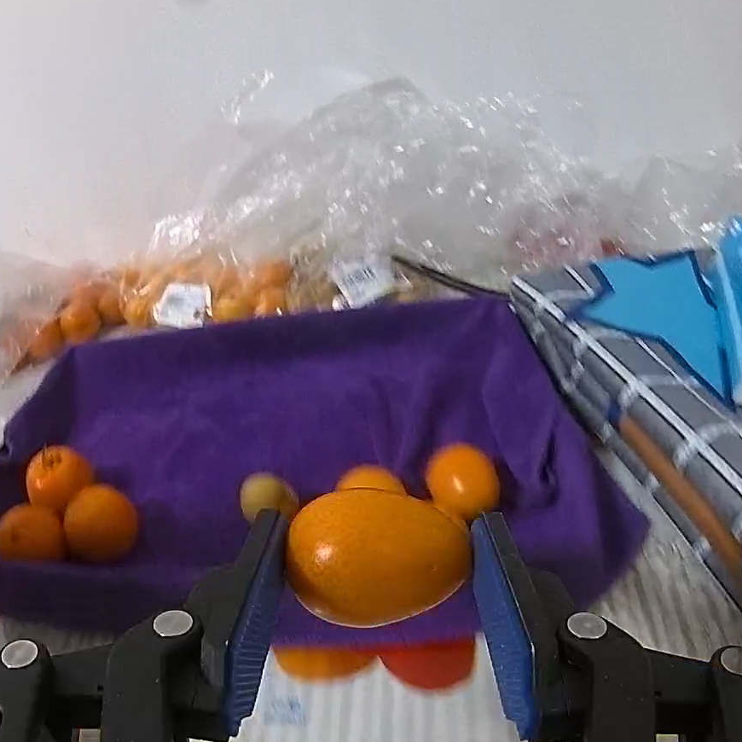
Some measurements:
Would an on-camera flash light the oval orange fruit @ (368, 555) less strongly than the small orange @ (102, 517)?
(1) no
(2) yes
=> 1
Turning the picture a quarter turn counterclockwise, is the small orange @ (102, 517) then above or below the oval orange fruit @ (368, 555)?
(1) above
(2) below
=> 2
Suppose something hits the oval orange fruit @ (368, 555) on the side next to the small orange @ (102, 517). Does the oval orange fruit @ (368, 555) move right or left in the image?
(1) right
(2) left
=> 1
